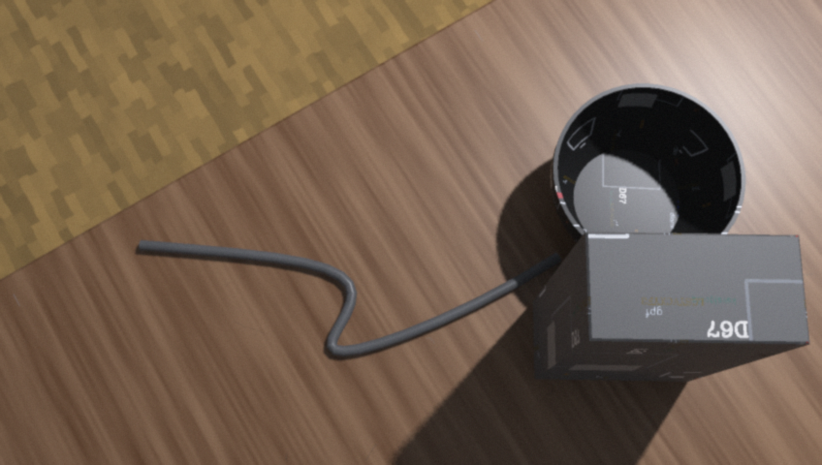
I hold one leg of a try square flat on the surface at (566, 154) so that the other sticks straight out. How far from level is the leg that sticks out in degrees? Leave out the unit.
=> 22
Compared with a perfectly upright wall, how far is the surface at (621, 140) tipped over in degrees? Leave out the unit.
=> 39
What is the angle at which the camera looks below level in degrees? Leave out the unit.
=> 75
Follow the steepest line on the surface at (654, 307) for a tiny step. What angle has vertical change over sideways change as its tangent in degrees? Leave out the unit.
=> 0
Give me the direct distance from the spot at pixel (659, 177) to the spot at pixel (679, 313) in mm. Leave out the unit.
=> 161
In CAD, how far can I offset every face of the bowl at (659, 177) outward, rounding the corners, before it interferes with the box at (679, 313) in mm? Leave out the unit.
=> 8
